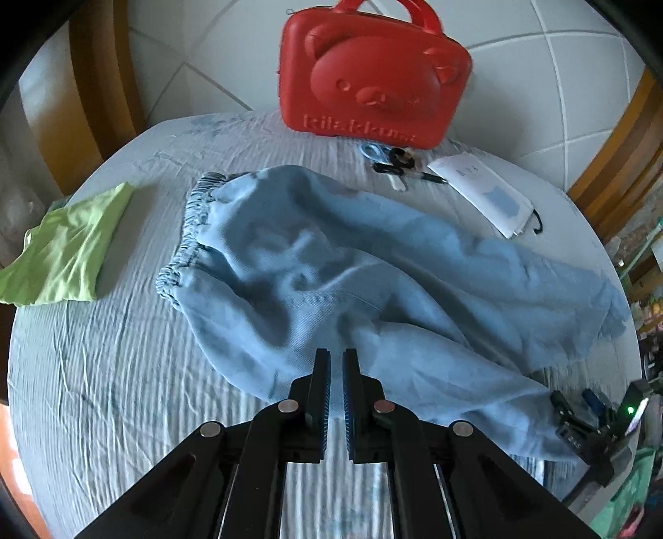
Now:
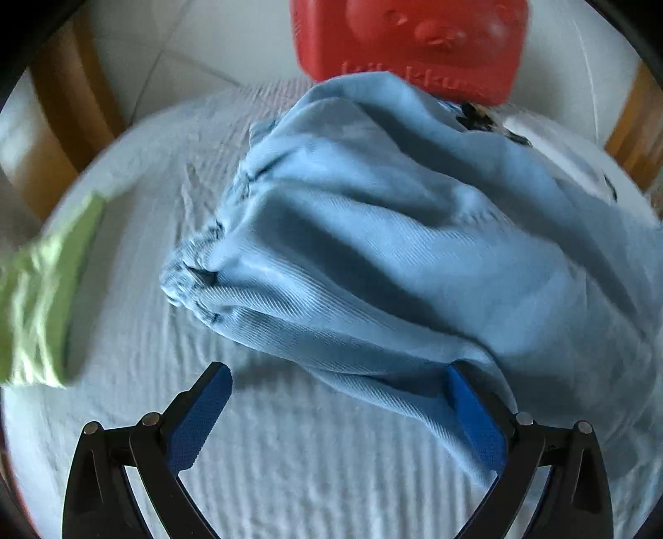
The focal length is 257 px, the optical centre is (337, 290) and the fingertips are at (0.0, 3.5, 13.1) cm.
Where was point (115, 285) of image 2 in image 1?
[139, 247]
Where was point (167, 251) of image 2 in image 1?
[174, 233]
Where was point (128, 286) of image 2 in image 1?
[148, 248]
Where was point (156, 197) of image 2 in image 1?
[171, 197]
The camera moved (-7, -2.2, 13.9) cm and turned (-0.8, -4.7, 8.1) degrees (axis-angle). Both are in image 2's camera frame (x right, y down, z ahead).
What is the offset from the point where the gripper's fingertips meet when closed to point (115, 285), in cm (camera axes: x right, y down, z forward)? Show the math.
Match in image 1: (139, 247)
Lens distortion: too large to triangulate
Depth ≈ 15.0 cm
Right of the camera ≈ -17.8 cm
Down from the camera ≈ -0.4 cm
From the fingertips = (right, down, depth) - fingertips = (-17.8, -0.4, 15.0) - (0.0, 3.5, 13.1) = (-17.8, -3.9, 1.9) cm
Would the fingertips close on that exact spot? no
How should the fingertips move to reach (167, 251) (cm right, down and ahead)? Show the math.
Match in image 1: (174, 233)
Lens distortion: too large to triangulate
Depth ≈ 15.4 cm
Right of the camera ≈ -12.2 cm
Down from the camera ≈ -2.8 cm
From the fingertips = (right, down, depth) - fingertips = (-12.2, -2.8, 15.4) - (0.0, 3.5, 13.1) = (-12.2, -6.3, 2.3) cm
Would the fingertips close on that exact spot? no
